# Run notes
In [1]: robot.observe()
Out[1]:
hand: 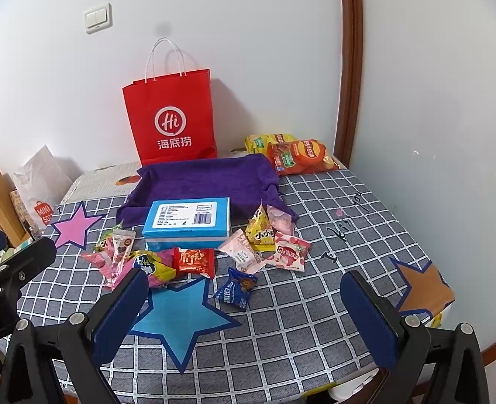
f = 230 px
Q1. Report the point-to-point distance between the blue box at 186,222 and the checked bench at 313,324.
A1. roughly 265 mm

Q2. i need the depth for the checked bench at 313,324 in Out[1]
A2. 286 mm or so.

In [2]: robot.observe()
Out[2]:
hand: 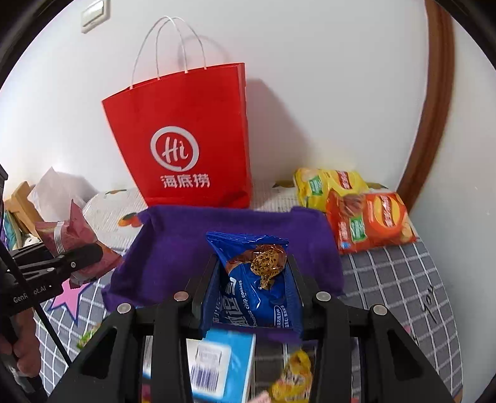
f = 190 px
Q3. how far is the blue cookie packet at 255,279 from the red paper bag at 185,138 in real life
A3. Just about 240 mm.

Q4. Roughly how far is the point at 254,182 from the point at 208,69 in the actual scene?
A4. Close to 296 mm.

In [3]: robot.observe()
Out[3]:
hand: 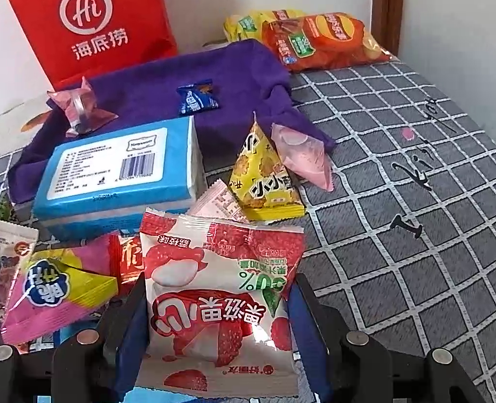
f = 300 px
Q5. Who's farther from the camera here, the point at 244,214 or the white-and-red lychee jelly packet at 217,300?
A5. Farther: the point at 244,214

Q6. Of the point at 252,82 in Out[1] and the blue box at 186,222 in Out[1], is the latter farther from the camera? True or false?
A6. False.

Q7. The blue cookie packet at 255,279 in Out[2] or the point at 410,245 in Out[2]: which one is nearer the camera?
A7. Closer: the blue cookie packet at 255,279 in Out[2]

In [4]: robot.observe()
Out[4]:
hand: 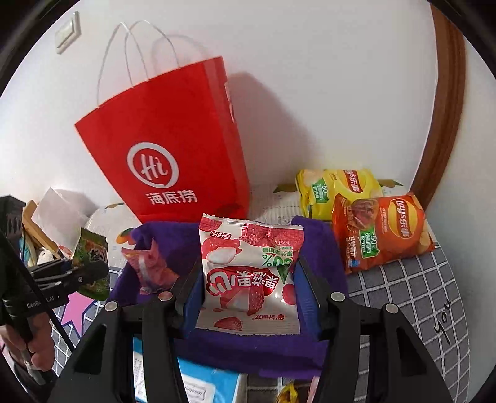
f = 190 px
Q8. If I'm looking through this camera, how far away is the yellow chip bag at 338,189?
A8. It's about 300 mm away.

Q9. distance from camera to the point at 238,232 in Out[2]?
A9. 338 mm.

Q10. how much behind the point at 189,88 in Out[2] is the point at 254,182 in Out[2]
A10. Something like 244 mm.

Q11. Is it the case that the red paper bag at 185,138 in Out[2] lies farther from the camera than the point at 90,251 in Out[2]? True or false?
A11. True.

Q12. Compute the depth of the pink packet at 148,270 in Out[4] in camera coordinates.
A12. The depth is 242 mm.

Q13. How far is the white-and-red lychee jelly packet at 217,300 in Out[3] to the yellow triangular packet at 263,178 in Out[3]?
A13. Straight line: 156 mm.

